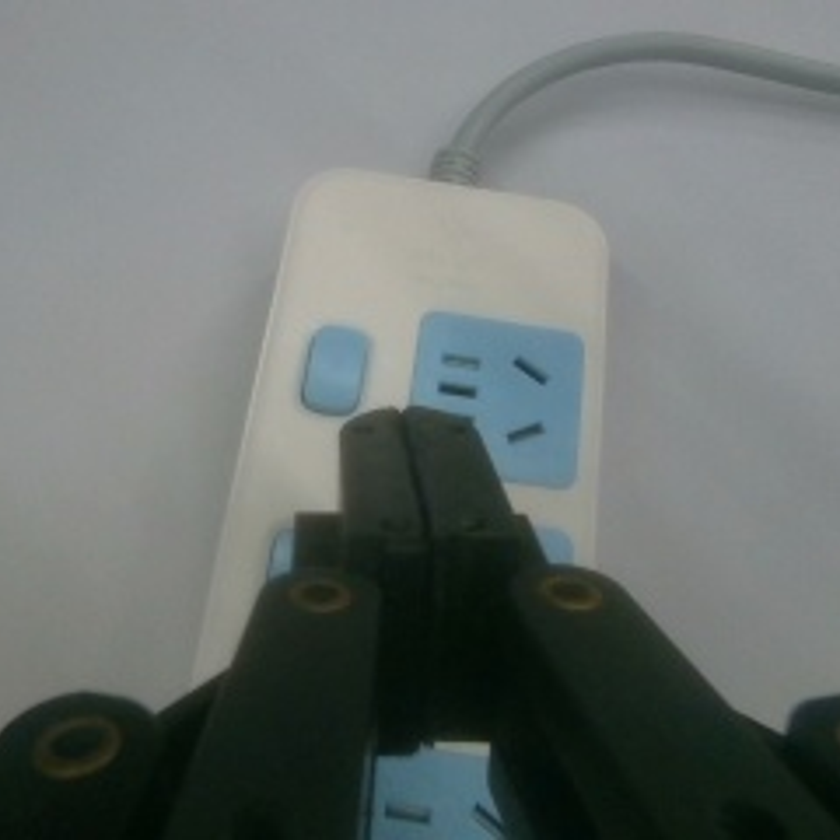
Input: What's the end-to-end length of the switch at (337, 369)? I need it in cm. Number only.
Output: 1.9
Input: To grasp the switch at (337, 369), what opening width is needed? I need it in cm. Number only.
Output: 1.3
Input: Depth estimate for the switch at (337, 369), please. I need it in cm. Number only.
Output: 15.6
